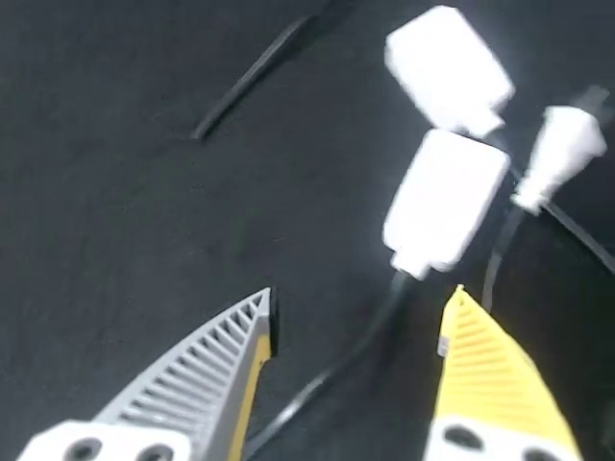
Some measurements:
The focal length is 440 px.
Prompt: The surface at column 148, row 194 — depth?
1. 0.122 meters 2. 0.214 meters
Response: 2

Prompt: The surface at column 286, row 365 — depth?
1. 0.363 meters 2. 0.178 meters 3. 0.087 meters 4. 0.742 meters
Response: 2

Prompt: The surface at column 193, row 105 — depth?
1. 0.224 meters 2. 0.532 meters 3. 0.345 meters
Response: 1

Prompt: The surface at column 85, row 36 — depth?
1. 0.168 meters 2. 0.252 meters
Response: 2

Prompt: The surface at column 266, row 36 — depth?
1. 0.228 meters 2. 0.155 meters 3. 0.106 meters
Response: 1

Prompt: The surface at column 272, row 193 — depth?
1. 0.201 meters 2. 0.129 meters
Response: 1

